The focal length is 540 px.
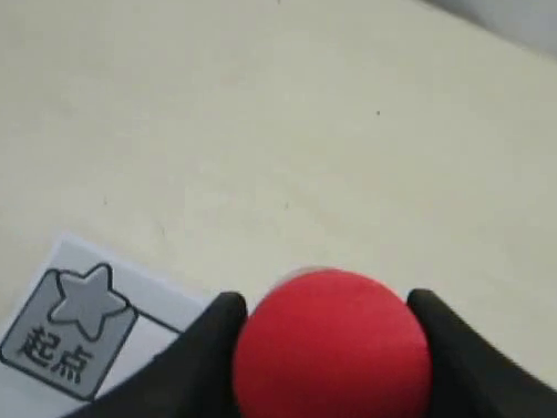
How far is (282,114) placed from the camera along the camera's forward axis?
1.095ft

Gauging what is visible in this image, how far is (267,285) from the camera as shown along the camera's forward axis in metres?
0.301

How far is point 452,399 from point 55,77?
1.024 feet

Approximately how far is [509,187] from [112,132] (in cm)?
24.0

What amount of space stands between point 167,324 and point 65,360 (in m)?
0.051

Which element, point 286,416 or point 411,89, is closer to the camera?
point 286,416

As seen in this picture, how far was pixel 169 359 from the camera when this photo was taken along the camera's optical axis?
0.284 feet

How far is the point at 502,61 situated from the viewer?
14.08 inches

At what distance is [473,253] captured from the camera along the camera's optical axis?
1.034 feet

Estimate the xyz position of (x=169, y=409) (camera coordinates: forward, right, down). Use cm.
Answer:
(7.1, -1.4, 2.5)

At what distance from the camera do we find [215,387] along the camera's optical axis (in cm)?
8.7

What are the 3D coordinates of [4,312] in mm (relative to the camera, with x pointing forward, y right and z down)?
(288, -138, 52)

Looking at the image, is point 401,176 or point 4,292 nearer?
point 4,292

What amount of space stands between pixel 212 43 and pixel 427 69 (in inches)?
5.50

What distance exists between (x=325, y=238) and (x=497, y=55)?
0.176 metres

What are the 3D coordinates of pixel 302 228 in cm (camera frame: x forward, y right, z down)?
(31.2, 1.4, 1.1)

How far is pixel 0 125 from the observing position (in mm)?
318

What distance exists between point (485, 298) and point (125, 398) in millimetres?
272

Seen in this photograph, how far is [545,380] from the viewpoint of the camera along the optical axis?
0.295 metres

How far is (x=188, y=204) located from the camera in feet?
1.023

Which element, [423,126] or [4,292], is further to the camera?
[423,126]

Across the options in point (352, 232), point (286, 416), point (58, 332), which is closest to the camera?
point (286, 416)

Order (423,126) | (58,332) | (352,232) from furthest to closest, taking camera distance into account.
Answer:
(423,126)
(352,232)
(58,332)
